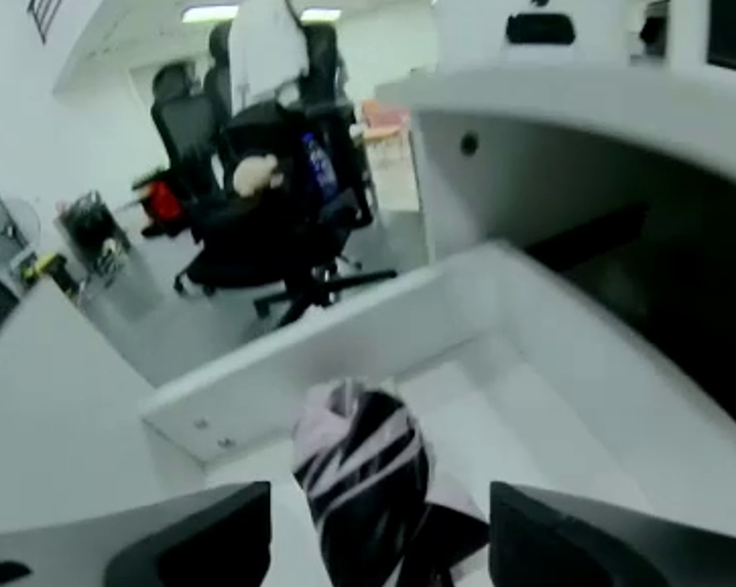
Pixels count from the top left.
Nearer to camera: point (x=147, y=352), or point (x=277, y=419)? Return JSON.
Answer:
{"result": "point (x=277, y=419)"}
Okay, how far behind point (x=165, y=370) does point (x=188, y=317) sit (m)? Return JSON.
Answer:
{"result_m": 0.280}
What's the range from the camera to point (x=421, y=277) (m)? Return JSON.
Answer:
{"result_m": 0.213}
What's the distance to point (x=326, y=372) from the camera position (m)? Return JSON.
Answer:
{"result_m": 0.215}
